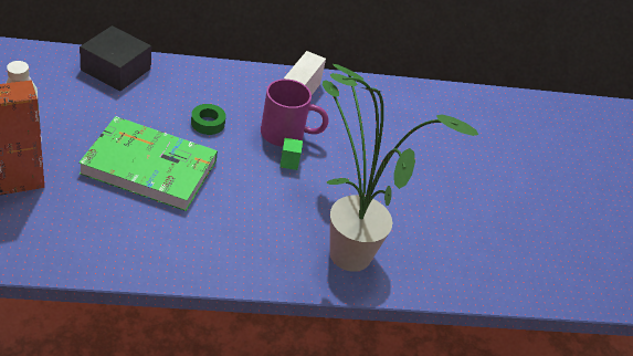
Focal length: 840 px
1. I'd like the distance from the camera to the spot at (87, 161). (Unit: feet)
4.2
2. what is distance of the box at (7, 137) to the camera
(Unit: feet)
3.8
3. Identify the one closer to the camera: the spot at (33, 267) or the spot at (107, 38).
spot at (33, 267)
